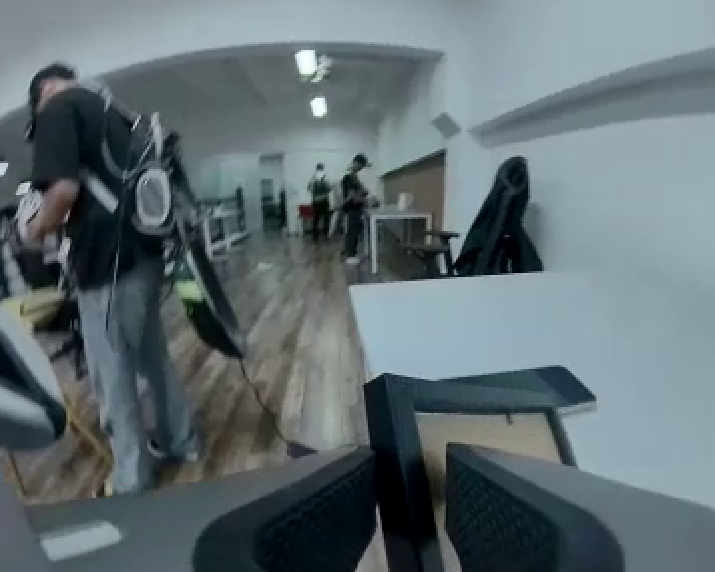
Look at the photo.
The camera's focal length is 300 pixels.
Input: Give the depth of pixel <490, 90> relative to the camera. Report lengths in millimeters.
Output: 1699 millimeters
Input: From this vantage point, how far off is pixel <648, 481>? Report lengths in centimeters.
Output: 14.2 centimeters
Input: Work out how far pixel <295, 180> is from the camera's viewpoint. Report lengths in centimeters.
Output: 524.4 centimeters
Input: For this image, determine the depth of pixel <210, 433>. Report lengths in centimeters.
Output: 127.9 centimeters
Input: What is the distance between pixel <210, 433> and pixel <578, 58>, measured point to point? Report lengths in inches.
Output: 92.4 inches
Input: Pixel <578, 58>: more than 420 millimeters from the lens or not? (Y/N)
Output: Y
